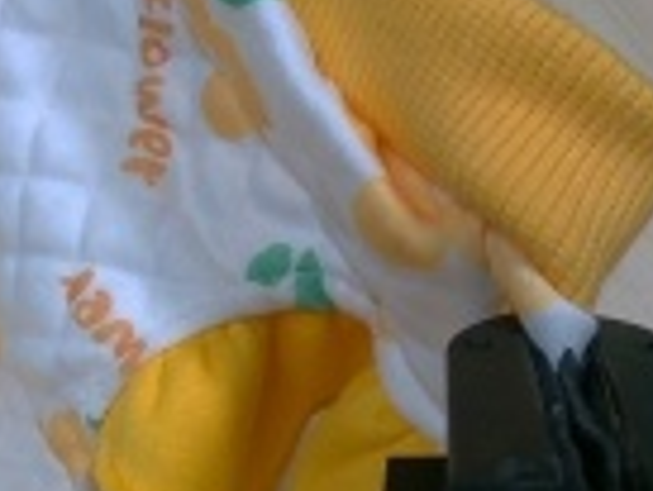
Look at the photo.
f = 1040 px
Q: depth check: the garment @ 173,126 vs the surface at 488,231, which is farther
A: the garment @ 173,126
Q: am i right that the surface at 369,331 is further from camera than the surface at 383,88
(yes/no)
A: yes
Q: Please report the distance between the lens and the surface at 140,483.
A: 14.1 cm
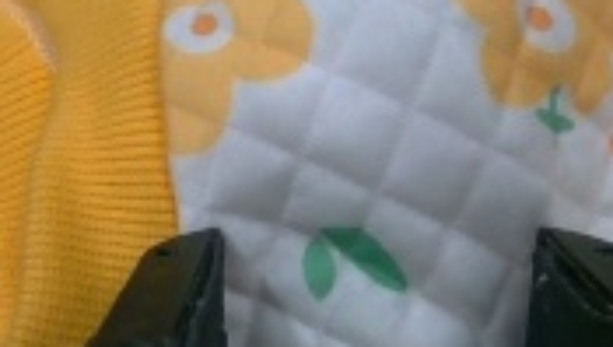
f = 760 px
Q: Please report the distance between the lens and the quilted panel @ 390,261.
A: 9.2 cm
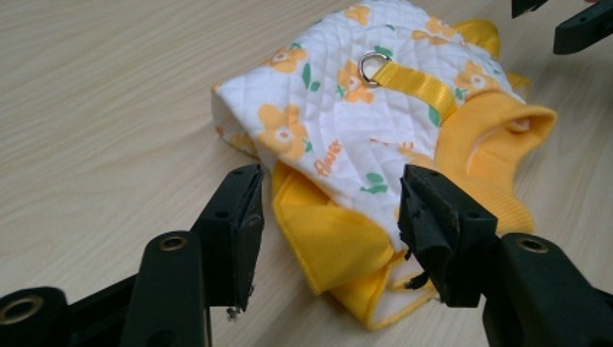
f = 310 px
Q: Please report the distance between the lens and the surface at 276,260.
A: 14.8 cm
